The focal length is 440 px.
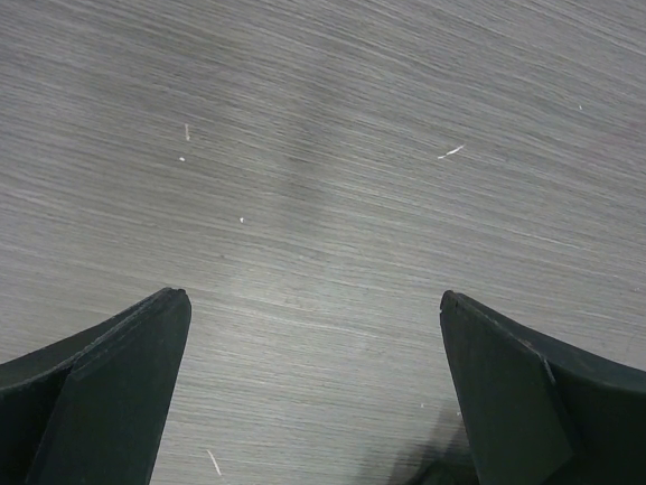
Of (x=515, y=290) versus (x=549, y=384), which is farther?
(x=515, y=290)

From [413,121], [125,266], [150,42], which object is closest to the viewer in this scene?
[150,42]

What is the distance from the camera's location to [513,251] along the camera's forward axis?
0.348 m

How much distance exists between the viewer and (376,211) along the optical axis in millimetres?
321

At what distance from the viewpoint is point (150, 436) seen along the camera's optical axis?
115mm

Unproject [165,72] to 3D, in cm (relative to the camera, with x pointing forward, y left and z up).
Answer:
(27.8, 10.0, 10.8)

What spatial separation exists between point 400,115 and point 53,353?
273mm

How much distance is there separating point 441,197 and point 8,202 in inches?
11.51

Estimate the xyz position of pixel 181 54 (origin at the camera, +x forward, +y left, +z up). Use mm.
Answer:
(278, 90, 119)

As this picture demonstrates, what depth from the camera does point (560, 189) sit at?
1.137 feet

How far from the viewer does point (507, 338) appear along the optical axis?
0.321 ft

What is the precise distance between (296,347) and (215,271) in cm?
8.3

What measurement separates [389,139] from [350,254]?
87 millimetres

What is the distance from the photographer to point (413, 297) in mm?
339

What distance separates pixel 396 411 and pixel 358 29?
289 millimetres

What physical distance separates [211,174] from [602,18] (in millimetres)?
313

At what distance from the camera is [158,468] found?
1.062 ft

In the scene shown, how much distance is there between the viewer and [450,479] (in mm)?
338

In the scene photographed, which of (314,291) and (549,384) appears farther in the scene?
(314,291)

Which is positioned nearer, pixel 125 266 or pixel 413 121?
pixel 125 266

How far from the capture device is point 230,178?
0.976 ft

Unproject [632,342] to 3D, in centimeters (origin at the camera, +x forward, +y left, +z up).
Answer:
(38.8, -27.6, -8.9)

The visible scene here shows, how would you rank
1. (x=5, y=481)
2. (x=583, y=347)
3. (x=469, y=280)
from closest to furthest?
(x=5, y=481) < (x=469, y=280) < (x=583, y=347)
